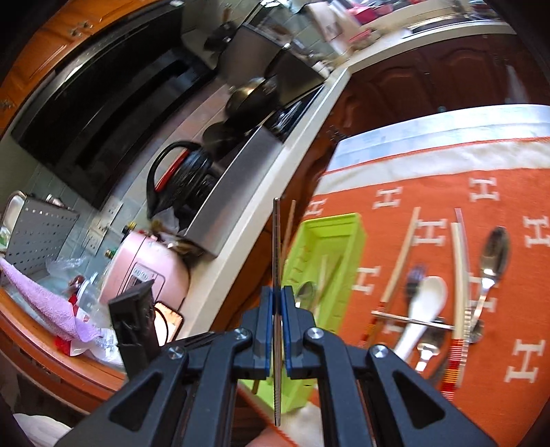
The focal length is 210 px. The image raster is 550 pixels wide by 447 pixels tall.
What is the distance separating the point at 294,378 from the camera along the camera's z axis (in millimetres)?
68

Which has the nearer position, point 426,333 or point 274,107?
point 426,333

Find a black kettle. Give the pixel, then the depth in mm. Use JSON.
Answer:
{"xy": [186, 172], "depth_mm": 544}

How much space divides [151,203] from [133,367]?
0.512 metres

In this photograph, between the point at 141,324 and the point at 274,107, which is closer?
the point at 141,324

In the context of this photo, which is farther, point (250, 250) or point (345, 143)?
point (345, 143)

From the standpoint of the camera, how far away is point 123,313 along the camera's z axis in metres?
0.124

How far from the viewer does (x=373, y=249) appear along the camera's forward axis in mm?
294

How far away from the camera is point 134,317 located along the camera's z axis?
0.127 m

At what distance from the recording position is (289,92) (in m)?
0.845

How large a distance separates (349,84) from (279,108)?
0.328 m

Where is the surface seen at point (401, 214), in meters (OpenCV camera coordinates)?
(0.195, -0.036, 0.283)

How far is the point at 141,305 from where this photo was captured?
0.486ft

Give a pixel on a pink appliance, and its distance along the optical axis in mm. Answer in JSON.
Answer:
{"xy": [144, 268], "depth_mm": 401}

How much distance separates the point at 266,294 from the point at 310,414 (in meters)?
0.233

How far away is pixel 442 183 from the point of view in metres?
0.243

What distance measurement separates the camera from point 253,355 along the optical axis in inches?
2.82

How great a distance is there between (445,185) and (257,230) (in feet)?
1.230

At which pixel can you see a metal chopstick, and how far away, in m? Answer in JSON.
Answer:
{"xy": [277, 241], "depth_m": 0.143}

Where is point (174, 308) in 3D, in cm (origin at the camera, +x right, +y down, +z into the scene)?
(-24.3, 17.1, 44.2)
